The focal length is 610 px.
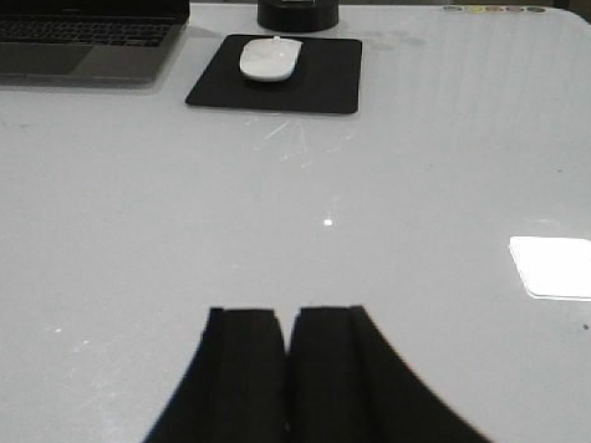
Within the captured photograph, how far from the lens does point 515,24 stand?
0.787 meters

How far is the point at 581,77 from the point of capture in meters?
0.643

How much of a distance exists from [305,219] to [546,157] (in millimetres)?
216

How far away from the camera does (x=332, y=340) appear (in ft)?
0.355

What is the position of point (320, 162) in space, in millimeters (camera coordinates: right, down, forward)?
(20, -47, 489)

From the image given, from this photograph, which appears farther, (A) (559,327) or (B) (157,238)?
(B) (157,238)

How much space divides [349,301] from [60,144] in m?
0.292

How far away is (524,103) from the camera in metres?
0.587

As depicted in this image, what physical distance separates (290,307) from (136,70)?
37.0 cm

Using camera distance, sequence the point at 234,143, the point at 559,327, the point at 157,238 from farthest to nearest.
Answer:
1. the point at 234,143
2. the point at 157,238
3. the point at 559,327

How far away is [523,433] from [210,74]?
1.531 ft

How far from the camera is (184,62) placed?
26.13 inches

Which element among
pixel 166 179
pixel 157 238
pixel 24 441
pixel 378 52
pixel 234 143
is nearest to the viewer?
pixel 24 441

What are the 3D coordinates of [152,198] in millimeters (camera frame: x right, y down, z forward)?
(-104, -17, 442)

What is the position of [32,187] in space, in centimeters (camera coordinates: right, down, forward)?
(-19.5, -2.5, 45.1)

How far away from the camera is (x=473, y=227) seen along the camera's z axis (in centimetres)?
42.0

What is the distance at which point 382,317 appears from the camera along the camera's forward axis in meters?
0.349

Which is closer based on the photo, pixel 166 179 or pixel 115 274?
pixel 115 274

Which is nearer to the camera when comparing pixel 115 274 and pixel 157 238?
pixel 115 274

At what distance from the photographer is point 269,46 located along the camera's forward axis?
63.9 cm

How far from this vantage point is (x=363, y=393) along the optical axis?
0.095m

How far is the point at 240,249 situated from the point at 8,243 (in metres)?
0.152

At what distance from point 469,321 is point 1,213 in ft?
1.038
